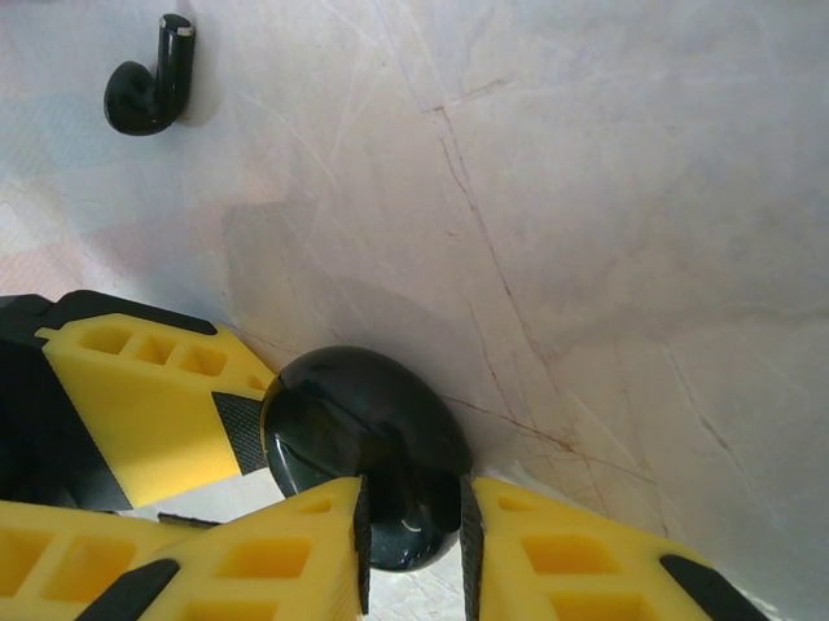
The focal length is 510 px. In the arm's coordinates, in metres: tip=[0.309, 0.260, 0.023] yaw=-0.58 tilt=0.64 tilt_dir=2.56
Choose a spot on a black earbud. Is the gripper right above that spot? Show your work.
Black earbud: at (143, 106)
Spot straight below the gripper: (416, 504)
Offset right in the image ≈ -0.078 m
Offset up in the image ≈ 0.065 m
Image right, in the arm's axes = (cos(yaw), sin(yaw)) = (cos(-0.58), sin(-0.58)) = (0.836, -0.548)
Image up, in the arm's axes = (-sin(yaw), cos(yaw)) = (0.548, 0.836)
Move = offset right × image right + offset up × image up = -0.078 × (0.836, -0.548) + 0.065 × (0.548, 0.836) = (-0.030, 0.097) m
Target = tip + move = (0.309, 0.260) + (-0.030, 0.097) = (0.279, 0.357) m
Length of the move = √((-0.030)² + 0.097²) = 0.102 m
Lined up (within 0.02 m)? 0.102 ≥ 0.02, so no
